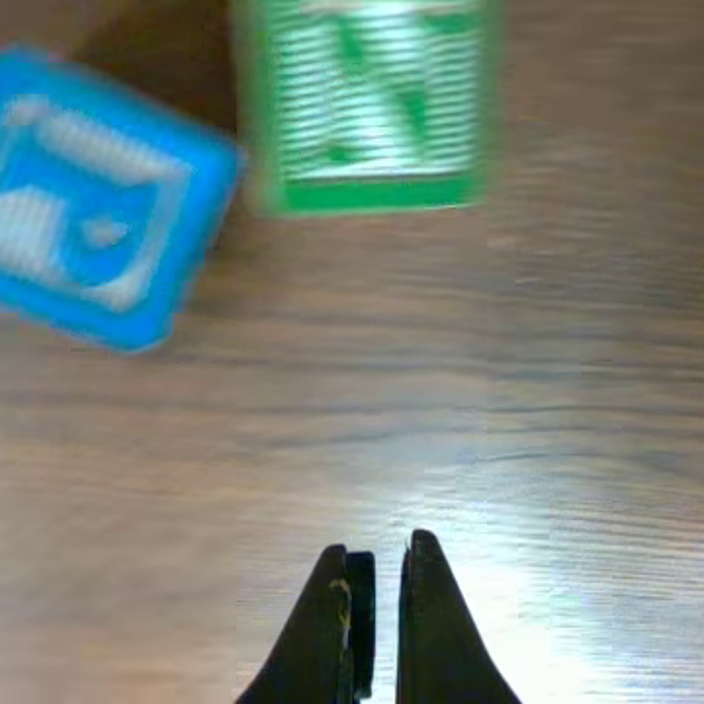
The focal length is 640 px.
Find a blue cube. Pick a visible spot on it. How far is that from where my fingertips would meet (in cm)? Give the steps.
Where the fingertips would meet: at (355, 578), depth ≈ 9.5 cm
Blue cube: at (90, 184), depth ≈ 8.0 cm
Ahead = object depth − fingertip depth = 8.0 − 9.5 = -1.5 cm
Right of the fingertips ≈ -3.3 cm
Down from the fingertips ≈ -5.5 cm
Distance = √(ahead² + right² + down²) = √((-1.5)² + (-3.3)² + (-5.5)²) = 6.6 cm
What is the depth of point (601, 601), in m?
0.163
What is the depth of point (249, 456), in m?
0.130
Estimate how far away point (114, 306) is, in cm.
8.5
